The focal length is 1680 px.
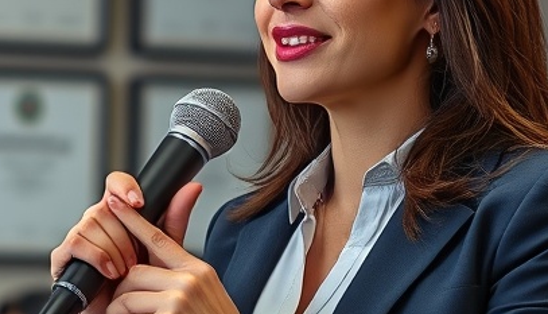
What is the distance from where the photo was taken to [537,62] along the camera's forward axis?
1.89 metres

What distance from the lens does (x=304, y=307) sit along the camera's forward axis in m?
1.87

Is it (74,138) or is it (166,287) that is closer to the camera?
(166,287)

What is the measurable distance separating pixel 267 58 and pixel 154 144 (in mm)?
3160

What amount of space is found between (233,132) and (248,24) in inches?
134

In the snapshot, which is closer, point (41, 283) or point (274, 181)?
point (274, 181)

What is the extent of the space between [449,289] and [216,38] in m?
3.62

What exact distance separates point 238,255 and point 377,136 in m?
0.26

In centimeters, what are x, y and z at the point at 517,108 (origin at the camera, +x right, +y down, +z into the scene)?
(27, -5, 187)

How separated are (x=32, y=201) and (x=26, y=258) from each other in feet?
0.57

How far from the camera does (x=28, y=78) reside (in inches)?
201

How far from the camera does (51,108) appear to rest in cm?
515

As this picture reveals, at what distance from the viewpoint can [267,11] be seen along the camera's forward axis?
6.13ft

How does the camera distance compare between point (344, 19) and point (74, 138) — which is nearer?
point (344, 19)

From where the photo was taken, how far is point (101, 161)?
5176 mm

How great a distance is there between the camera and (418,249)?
5.79ft

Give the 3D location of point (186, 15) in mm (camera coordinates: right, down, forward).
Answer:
(-276, -445, 5267)

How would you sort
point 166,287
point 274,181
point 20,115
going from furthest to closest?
point 20,115 > point 274,181 > point 166,287

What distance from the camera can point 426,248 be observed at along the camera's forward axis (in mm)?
1761

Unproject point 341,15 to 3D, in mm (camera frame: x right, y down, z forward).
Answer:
(73, -154, 1823)

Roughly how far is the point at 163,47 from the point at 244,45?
26cm

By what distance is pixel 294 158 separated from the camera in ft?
6.75

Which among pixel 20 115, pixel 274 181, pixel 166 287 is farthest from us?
pixel 20 115
